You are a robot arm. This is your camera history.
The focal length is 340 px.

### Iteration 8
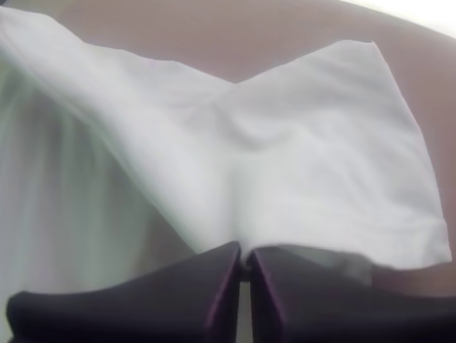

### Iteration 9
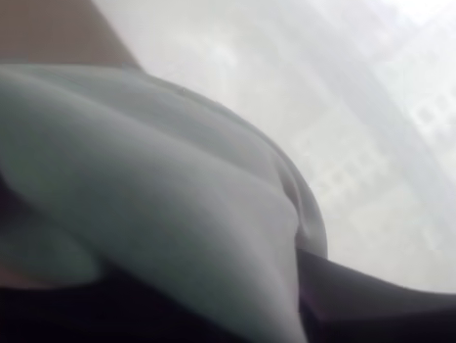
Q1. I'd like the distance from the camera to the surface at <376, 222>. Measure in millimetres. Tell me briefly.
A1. That's 578 millimeters.

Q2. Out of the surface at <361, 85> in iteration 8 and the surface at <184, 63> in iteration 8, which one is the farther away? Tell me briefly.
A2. That's the surface at <184, 63> in iteration 8.

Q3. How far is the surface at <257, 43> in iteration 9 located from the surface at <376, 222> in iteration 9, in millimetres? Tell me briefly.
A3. Around 403 millimeters, point to point.

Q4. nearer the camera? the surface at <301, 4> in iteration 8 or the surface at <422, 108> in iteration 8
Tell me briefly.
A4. The closer one is the surface at <422, 108> in iteration 8.

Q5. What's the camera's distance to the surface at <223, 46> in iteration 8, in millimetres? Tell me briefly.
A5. About 317 millimeters.

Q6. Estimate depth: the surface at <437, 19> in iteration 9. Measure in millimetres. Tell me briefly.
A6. About 430 millimeters.

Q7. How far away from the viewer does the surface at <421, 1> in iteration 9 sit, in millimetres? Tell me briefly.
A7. Estimated at 434 millimeters.

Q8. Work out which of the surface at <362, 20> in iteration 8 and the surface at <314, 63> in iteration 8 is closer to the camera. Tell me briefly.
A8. Pretty sure it's the surface at <314, 63> in iteration 8.

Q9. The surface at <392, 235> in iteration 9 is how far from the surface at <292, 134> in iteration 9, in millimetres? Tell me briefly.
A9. Best guess: 271 millimeters.

